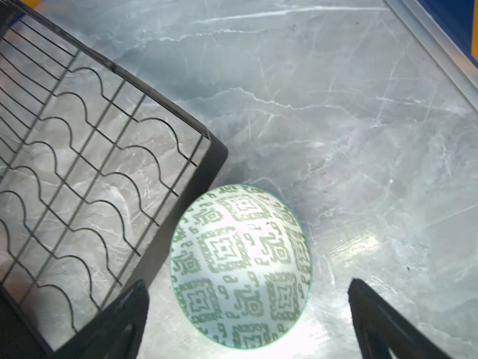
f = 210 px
Prompt: Ignoring left-right and up-down, how far ahead of the fingers along the gripper's axis is the dish rack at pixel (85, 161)? Reply in plain English.
Response: The approach-axis offset between the TCP and the dish rack is 0.190 m.

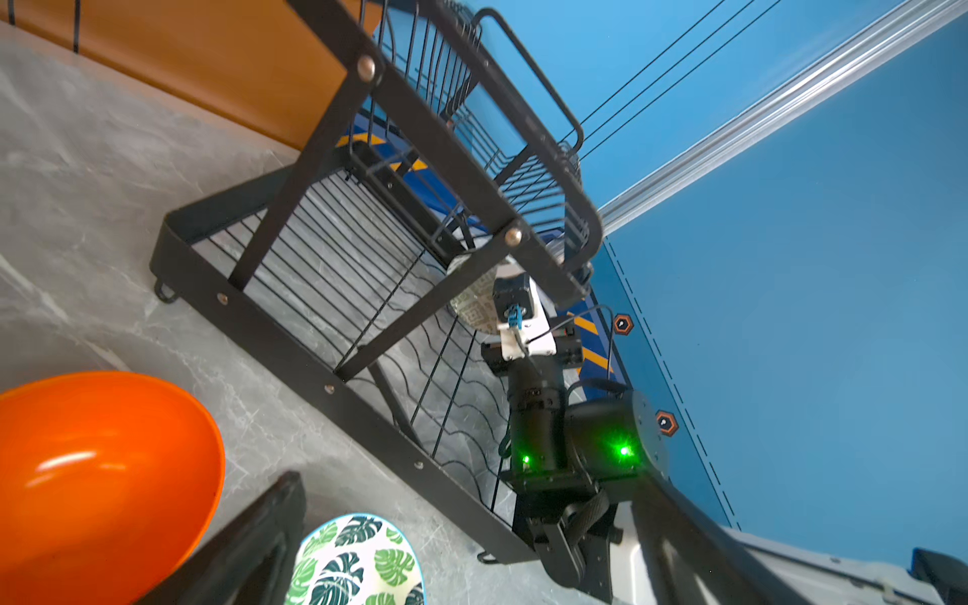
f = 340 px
Prompt: Ignoring left-right and up-down, how far ahead of the fingers along the gripper's axis is the dish rack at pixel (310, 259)? Reply in plain English.
Response: The approach-axis offset between the TCP and the dish rack is 0.283 m.

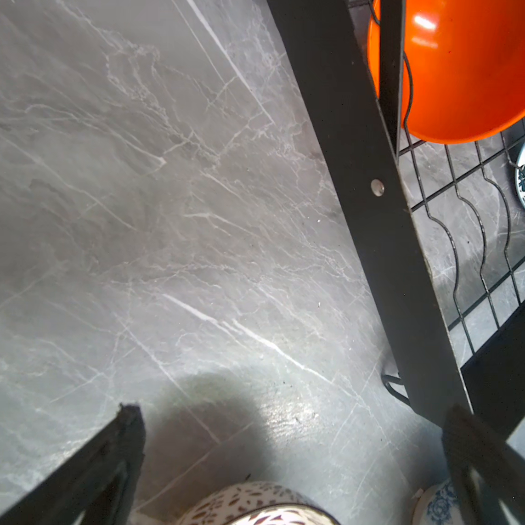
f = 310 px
Prompt: Ignoring left-right and up-down, how far ahead of the fingers along the gripper's axis is the orange bowl at pixel (495, 33)? Reply in plain English.
Response: The approach-axis offset between the TCP and the orange bowl at pixel (495, 33) is 0.150 m.

